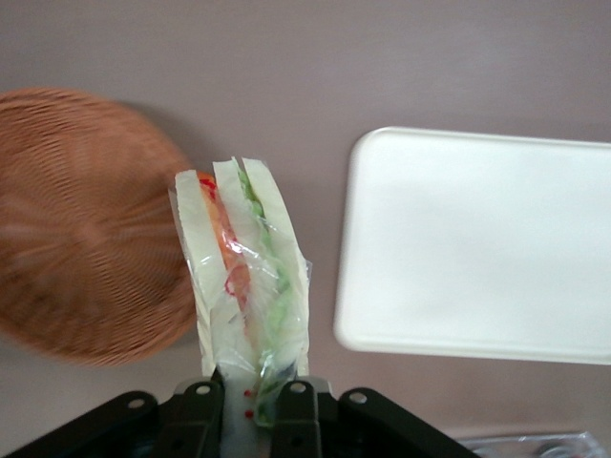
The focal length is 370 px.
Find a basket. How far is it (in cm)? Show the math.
Position in the image: (77, 219)
Endpoints: (97, 96), (97, 364)
Size in pixels = 364 − 96 = 268 px
Real size ≈ 28.8 cm
Depth = focal length × real size ÷ size in pixels = 370 × 28.8 ÷ 268 = 39.8 cm
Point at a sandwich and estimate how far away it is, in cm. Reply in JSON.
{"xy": [243, 268], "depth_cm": 13.5}
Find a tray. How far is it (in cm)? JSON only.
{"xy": [477, 239], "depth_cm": 42.2}
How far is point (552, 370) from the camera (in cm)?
47.5
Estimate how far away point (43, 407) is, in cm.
50.5
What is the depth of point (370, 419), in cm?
9.9
